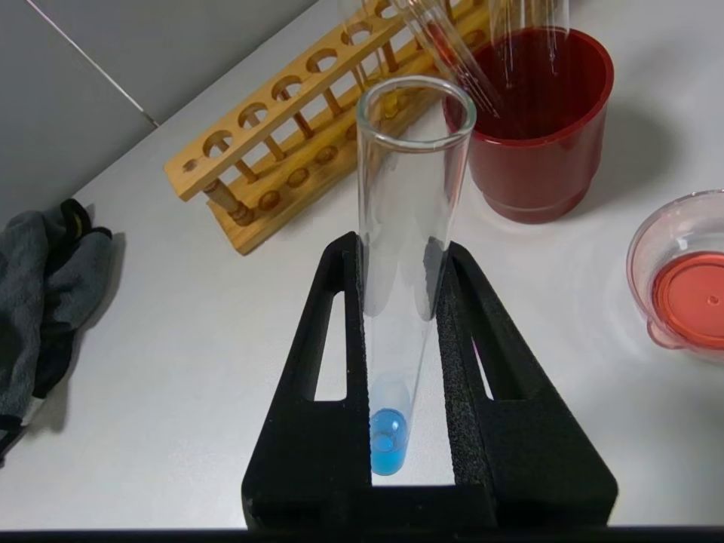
what depth is pixel (633, 162) at
Tell me briefly.
Answer:
Around 31.0 centimetres.
Tell me whether pixel (670, 424) is closer to the camera than pixel (179, 357). Write 1 for yes and 0 for no.
Answer:
1
Figure out whether pixel (46, 502) or pixel (612, 388) is nearer the camera. Answer in a sentence.
Answer:
That would be pixel (612, 388).
Is pixel (189, 394) in excess of 50 centimetres from the lens? Write 1 for yes and 0 for no.
Answer:
0
Would you say pixel (190, 433) lies more than 20 centimetres from where the camera is? Write 1 for yes and 0 for no.
Answer:
1
